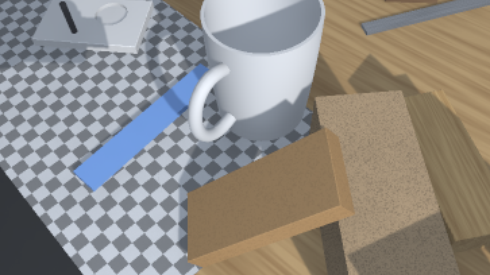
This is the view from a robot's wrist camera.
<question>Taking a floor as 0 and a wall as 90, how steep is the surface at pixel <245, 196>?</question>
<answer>approximately 38 deg</answer>
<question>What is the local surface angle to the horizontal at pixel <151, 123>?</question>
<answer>approximately 1 deg</answer>
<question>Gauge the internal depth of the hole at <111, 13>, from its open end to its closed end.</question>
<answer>approximately 0.4 cm</answer>
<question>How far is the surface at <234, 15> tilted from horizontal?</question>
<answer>approximately 88 deg</answer>
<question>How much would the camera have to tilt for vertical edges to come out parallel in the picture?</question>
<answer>approximately 56 deg</answer>
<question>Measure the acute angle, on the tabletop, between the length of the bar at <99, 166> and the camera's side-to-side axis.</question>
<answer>approximately 49 deg</answer>
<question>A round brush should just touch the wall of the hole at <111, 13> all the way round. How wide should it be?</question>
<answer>approximately 3.2 cm</answer>
